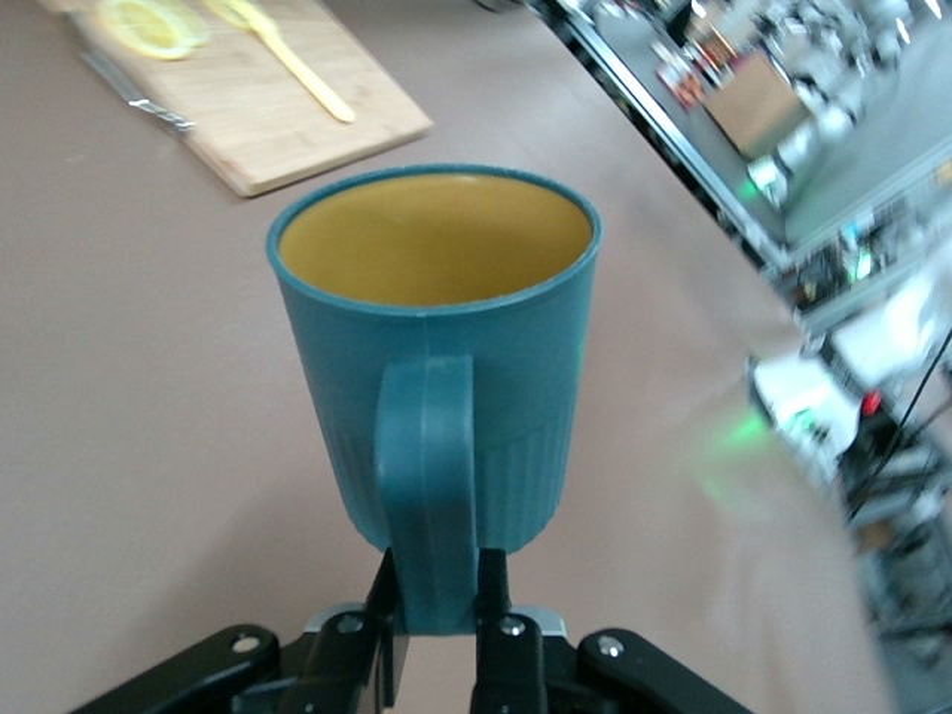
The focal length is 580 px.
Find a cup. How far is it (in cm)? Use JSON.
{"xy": [435, 281], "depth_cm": 17.7}
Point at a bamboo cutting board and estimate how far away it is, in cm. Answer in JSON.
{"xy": [262, 133], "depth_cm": 48.1}
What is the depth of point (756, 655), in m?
0.58
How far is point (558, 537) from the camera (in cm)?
48.1
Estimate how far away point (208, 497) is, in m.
0.31
